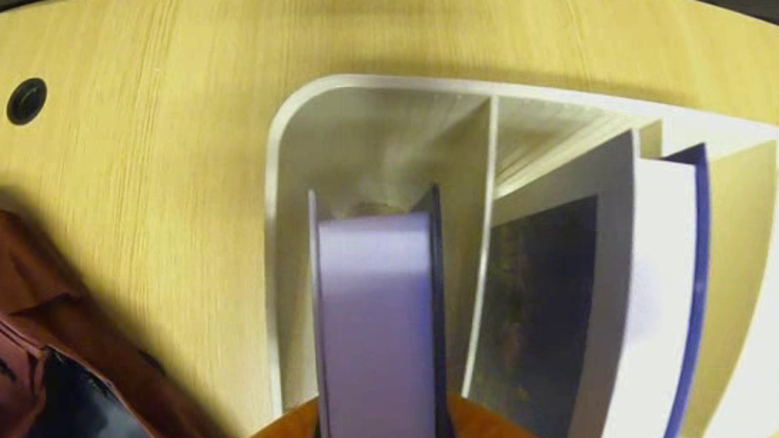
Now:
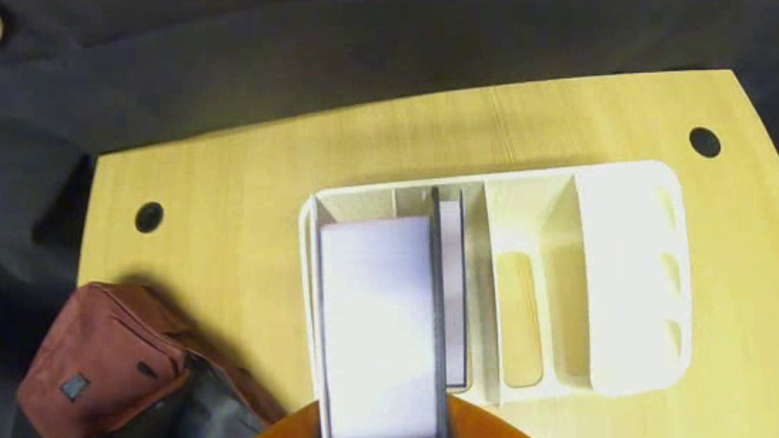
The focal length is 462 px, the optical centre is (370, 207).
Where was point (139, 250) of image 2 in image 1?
[8, 151]
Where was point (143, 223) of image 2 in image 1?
[18, 109]
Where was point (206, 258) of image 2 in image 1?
[100, 169]
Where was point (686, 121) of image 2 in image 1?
[778, 84]
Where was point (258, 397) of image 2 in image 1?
[167, 398]
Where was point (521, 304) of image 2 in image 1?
hidden
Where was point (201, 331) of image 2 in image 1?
[86, 291]
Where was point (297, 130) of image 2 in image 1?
out of view
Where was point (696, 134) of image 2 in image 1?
out of view
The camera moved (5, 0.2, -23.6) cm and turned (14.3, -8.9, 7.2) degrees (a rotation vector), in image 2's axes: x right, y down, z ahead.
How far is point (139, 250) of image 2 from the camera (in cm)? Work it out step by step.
Same point in image 1: (8, 151)
Lens distortion: too large to triangulate
Depth by eye ≈ 63.5 cm
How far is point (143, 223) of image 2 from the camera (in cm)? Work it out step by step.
Same point in image 1: (18, 109)
Lens distortion: too large to triangulate
Depth by eye ≈ 65.3 cm
